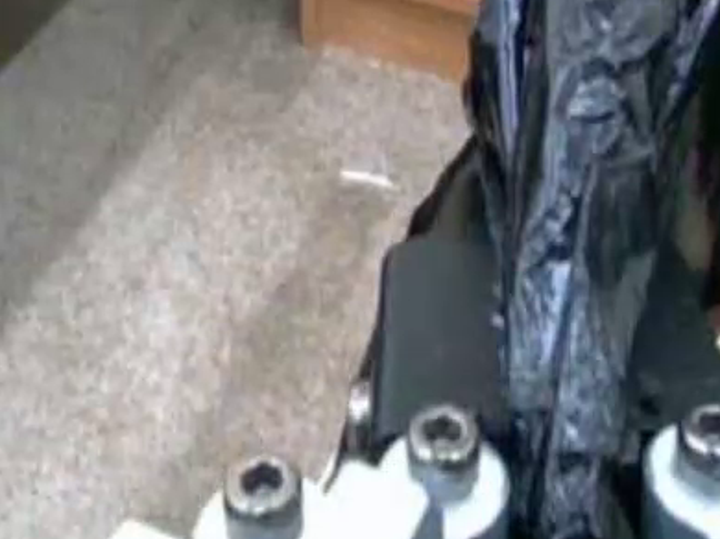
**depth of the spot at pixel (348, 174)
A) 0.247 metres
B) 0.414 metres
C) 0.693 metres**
C

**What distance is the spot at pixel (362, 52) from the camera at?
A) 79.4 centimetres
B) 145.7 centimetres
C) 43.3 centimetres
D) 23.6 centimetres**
A

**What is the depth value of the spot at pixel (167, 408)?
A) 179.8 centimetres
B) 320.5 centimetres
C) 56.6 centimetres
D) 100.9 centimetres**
C

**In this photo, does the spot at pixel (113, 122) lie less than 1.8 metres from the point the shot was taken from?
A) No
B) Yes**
B

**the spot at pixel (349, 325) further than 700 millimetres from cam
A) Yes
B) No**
B

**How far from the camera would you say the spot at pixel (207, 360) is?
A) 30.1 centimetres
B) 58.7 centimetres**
B

